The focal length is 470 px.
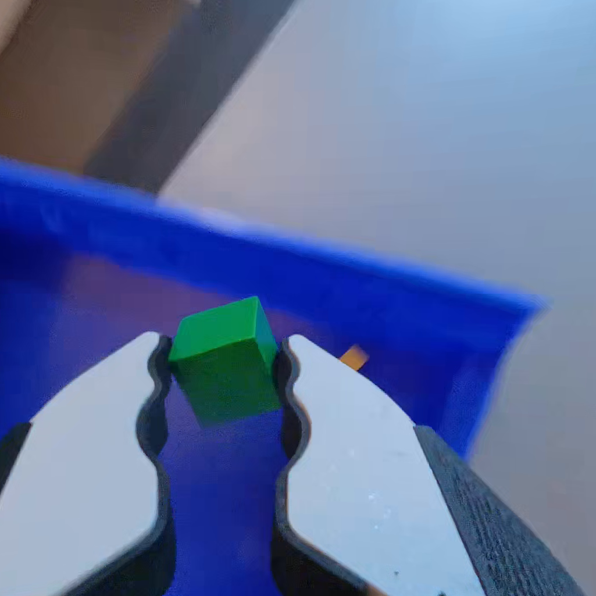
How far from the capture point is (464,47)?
0.880ft

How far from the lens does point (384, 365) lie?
25.3 cm

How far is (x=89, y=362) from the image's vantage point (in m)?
0.26

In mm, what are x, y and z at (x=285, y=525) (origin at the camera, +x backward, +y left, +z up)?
(-69, 3, -36)

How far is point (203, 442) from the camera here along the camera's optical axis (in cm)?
25.1

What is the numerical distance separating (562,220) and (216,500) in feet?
0.74

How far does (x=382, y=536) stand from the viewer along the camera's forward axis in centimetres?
6.9

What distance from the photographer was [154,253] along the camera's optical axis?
21.8 cm

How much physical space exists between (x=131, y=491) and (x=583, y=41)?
28.9 cm

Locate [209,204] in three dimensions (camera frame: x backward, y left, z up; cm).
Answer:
(-26.9, 5.4, 5.0)

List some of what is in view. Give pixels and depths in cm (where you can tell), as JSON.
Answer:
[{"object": "green cube", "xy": [225, 368], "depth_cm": 12.2}, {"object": "small orange block", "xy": [353, 354]}]

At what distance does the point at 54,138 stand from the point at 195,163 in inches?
3.51

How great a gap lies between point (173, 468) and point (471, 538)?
213 millimetres

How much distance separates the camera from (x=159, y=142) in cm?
27.3

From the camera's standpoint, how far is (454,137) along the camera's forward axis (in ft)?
0.87
